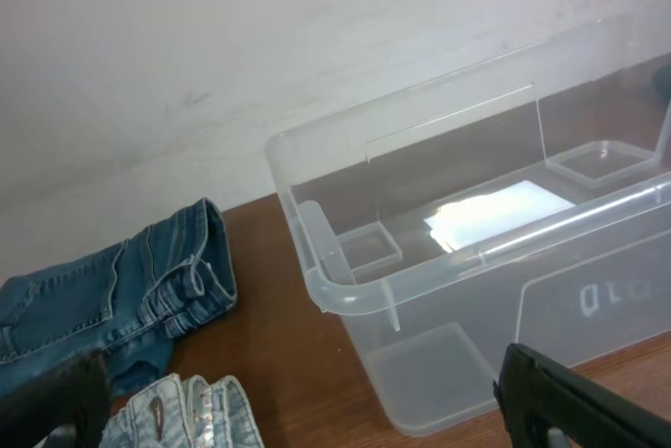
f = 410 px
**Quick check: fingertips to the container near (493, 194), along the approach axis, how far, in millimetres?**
343 millimetres.

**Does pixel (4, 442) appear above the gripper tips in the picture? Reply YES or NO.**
NO.

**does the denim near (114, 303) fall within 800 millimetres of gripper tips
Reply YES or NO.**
YES

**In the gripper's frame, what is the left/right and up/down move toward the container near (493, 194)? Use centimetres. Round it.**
The gripper should go 20 centimetres to the right and 9 centimetres down.

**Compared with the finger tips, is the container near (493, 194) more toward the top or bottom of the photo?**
The container near (493, 194) is nearer the top of the photo than the finger tips.

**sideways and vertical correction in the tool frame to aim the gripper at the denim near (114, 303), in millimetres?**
The alignment correction needed for the denim near (114, 303) in the gripper's own frame is 196 millimetres to the left and 177 millimetres down.

